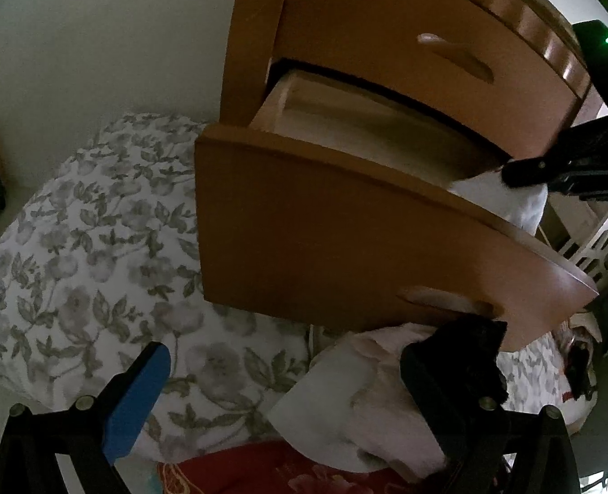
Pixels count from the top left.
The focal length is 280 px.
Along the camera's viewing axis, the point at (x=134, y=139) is 53.3 centimetres out.
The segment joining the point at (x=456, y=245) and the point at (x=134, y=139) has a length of 67.6 centimetres.
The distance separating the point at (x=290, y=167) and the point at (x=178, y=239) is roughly 32.7 centimetres.
